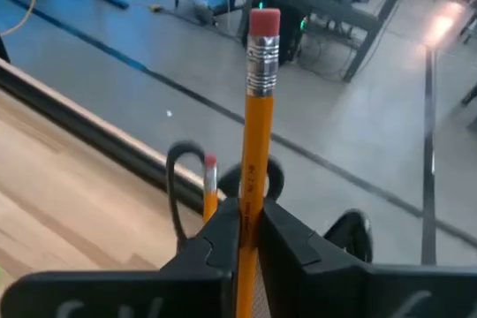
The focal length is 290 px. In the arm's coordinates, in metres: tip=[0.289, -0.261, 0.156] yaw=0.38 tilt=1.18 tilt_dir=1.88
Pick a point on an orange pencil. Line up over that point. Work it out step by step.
Orange pencil: pixel (256, 124)
Spot straight below the gripper: (249, 207)
Error right in the picture ≈ -0.008 m, after correcting for the viewing angle (in raw pixels, the point is right of the landing spot)
Error up in the picture ≈ -0.001 m
Picture right, in the arm's axes = (cos(yaw), sin(yaw)) = (cos(0.38), sin(0.38)) = (0.929, 0.371)
Picture up, in the arm's axes = (-sin(yaw), cos(yaw)) = (-0.371, 0.929)
Move = error right · picture right + error up · picture up = -0.008 · (0.929, 0.371) + (-0.001) · (-0.371, 0.929) = (-0.007, -0.004) m
Goal = tip + move = (0.289, -0.261) + (-0.007, -0.004) = (0.282, -0.265) m
Length of the move = √((-0.007)² + (-0.004)²) = 0.008 m
Lined up already (within 0.02 m)? 0.008 < 0.02, so yes
